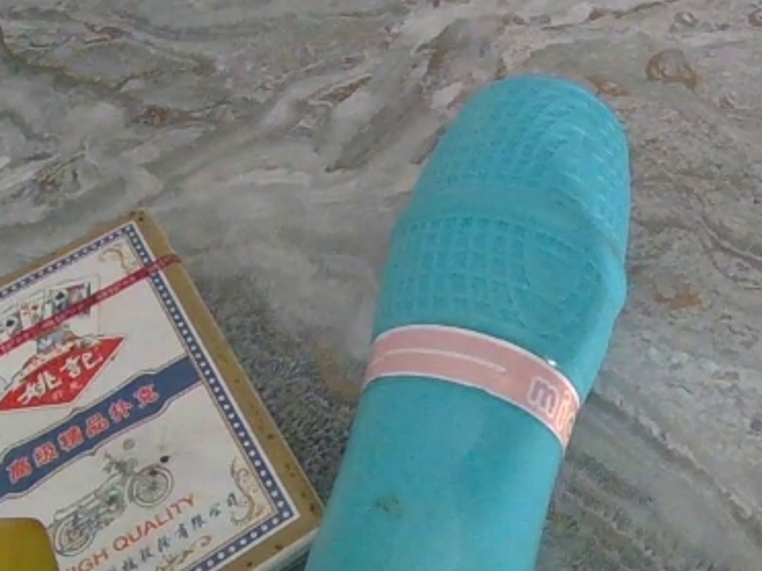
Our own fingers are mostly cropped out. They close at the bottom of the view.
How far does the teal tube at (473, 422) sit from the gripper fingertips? 3.2 cm.
